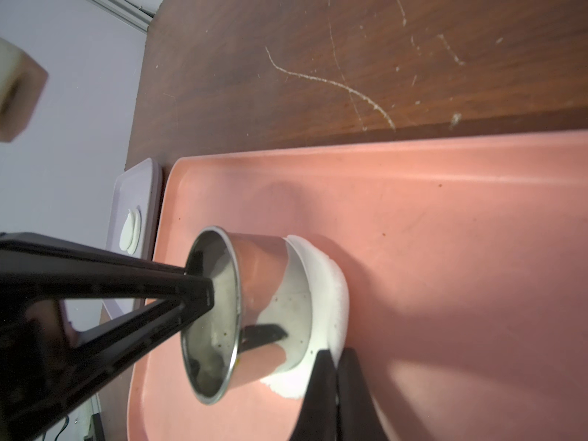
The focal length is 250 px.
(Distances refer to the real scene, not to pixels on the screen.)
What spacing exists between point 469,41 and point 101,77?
742 millimetres

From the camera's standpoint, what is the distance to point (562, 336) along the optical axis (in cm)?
5.5

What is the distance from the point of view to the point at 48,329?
105 mm

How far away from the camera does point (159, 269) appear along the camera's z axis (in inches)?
4.93

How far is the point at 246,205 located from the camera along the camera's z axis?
180 millimetres

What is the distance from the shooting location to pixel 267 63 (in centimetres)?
19.0

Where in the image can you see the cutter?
(265,266)

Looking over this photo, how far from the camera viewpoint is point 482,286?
69 mm

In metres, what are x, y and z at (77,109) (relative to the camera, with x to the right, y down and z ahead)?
(-0.451, -0.217, 0.584)

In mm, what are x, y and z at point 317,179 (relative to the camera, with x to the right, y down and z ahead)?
(13, -20, 129)

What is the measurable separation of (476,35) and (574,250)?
0.07 metres

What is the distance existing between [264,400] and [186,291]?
0.07 m

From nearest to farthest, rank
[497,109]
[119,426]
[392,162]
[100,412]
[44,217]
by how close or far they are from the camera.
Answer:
[497,109] < [392,162] < [119,426] < [100,412] < [44,217]

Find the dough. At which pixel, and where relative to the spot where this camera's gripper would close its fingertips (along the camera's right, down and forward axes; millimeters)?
(326,282), offset (2, -28, 7)

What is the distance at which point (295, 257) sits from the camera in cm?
11.1

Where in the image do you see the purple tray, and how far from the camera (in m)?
[139, 179], 0.451 m

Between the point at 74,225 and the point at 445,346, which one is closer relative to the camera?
the point at 445,346

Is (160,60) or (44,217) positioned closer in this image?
(160,60)

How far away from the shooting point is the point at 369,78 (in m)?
0.12
